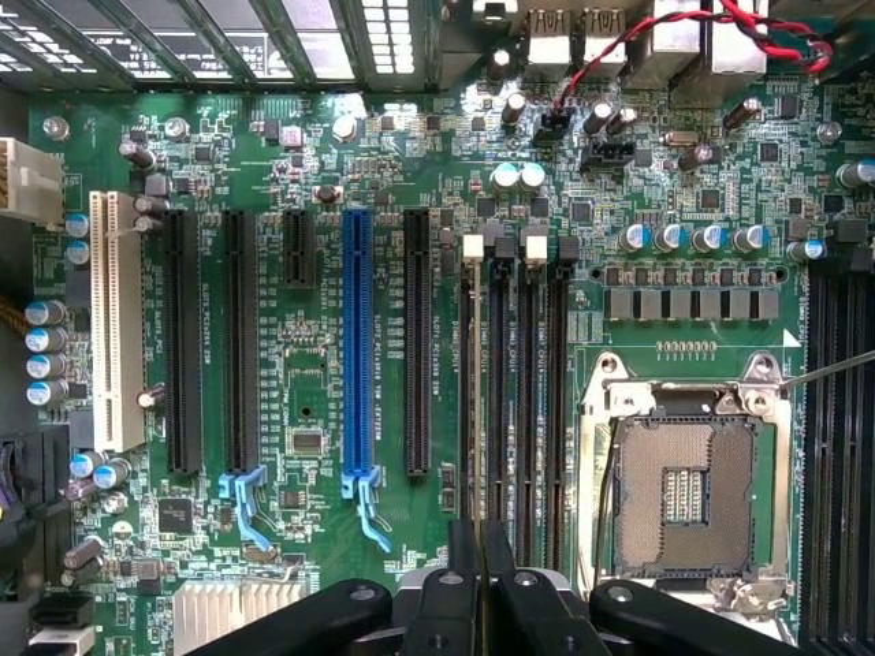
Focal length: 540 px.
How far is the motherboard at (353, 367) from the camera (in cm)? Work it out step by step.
Physical span: about 27.1 cm
Endpoints: (38, 378), (804, 352)
Span in pixels = sqrt((804 - 38)^2 + (378 - 352)^2) = 766 px
Distance = focal length * physical span / span in pixels = 540 * 27.1 / 766 = 19.1 cm
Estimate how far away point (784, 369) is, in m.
0.193
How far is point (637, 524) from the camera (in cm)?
19.3
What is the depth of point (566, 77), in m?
0.186
